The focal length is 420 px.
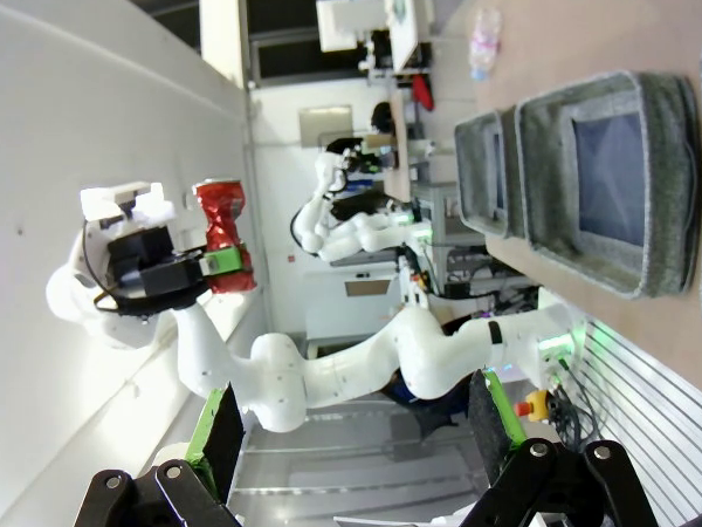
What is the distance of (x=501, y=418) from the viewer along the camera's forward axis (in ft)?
0.356

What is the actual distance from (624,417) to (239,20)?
551.9 cm

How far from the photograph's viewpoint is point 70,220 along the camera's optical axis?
1859 millimetres

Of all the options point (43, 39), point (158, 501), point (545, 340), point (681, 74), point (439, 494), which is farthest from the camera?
point (439, 494)

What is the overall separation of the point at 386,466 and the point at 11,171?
351.0cm

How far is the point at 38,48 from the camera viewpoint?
1512 millimetres

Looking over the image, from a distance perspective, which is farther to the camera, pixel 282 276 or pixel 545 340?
pixel 282 276

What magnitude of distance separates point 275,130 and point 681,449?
532.8 centimetres

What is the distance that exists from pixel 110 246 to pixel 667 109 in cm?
60.8

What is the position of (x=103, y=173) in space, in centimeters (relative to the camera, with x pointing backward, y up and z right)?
(-217.2, 52.9, -142.8)

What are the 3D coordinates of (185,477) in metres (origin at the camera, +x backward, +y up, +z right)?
(-0.090, -0.051, -0.040)

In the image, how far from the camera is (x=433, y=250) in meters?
2.214

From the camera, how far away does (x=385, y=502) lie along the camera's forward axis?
3147mm

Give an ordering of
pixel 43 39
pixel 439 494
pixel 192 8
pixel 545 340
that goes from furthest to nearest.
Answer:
pixel 192 8, pixel 439 494, pixel 43 39, pixel 545 340

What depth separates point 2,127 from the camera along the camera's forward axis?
1.352 metres

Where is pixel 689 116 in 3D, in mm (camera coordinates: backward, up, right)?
(-298, 141, 321)

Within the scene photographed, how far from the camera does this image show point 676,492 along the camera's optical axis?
46.1cm

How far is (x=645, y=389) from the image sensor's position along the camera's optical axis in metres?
0.596

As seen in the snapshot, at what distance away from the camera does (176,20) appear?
14.902 feet

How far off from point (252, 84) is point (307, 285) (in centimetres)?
267.5

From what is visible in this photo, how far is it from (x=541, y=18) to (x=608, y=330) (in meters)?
0.579

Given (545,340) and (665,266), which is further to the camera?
(545,340)
